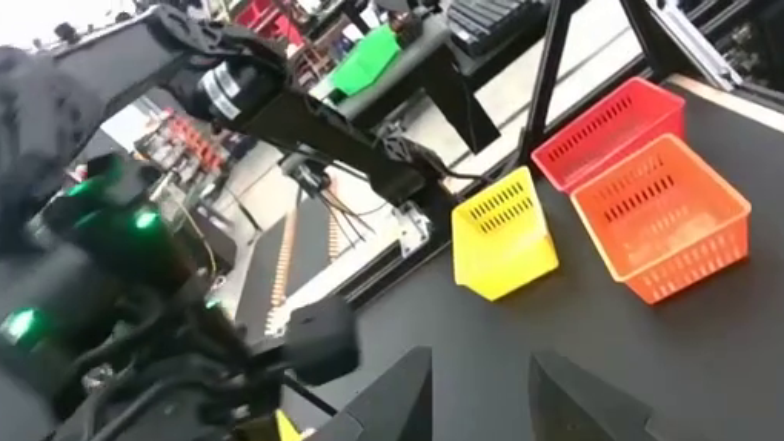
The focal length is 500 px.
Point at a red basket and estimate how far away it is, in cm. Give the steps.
Position in the image: (638, 114)
Opposite edges: (537, 165), (680, 97)
Apparent size = √((680 - 537)² + (165 - 97)²) = 158 px
True size ≈ 17.4 cm
Distance from the camera = focal length · true size / apparent size = 500 · 17.4 / 158 = 55.1 cm
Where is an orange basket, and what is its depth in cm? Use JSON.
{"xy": [663, 209], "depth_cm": 49.6}
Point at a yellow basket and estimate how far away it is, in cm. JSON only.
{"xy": [491, 271], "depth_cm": 54.3}
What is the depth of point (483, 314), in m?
0.568
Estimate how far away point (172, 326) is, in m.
0.257
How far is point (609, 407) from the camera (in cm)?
7.5
